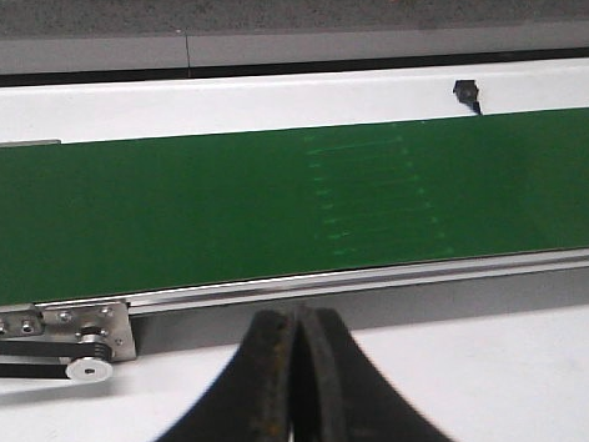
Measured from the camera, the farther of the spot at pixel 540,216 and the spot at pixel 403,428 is the spot at pixel 540,216.
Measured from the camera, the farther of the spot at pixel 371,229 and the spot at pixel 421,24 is the spot at pixel 421,24.
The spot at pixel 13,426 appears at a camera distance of 39 cm.
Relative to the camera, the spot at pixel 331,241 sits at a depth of 41 cm.
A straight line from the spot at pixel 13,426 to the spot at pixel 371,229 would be 26 cm long.
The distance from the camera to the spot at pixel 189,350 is 43 cm.
